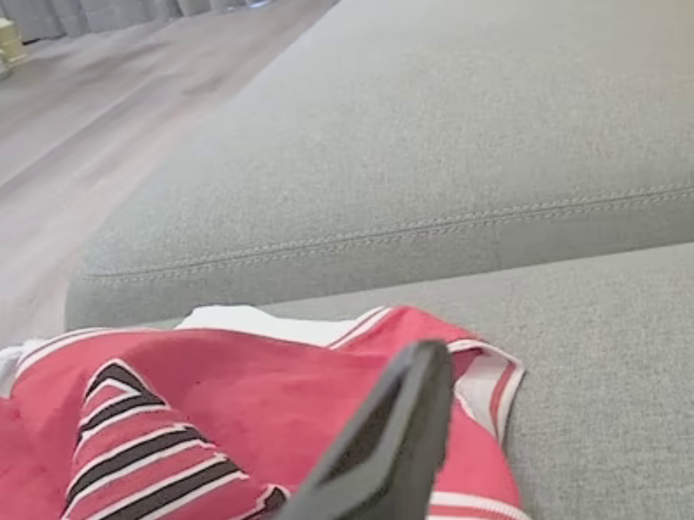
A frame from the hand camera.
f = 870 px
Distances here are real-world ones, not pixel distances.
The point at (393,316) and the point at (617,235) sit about 235 millimetres from each other.
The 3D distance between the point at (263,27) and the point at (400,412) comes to 3398 millimetres.
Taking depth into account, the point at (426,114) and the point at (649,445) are 475 millimetres apart.
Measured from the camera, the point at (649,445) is 264 millimetres away.
